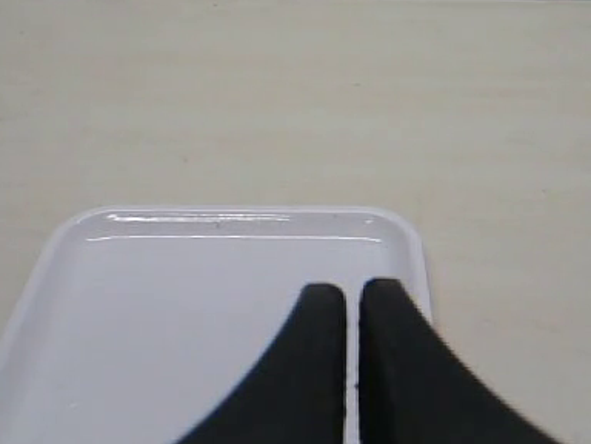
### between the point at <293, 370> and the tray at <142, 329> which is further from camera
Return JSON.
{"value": "tray at <142, 329>"}

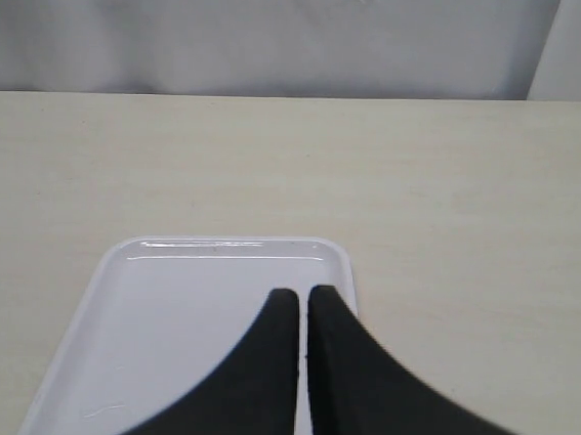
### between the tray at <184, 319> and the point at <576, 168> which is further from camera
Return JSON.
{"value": "point at <576, 168>"}

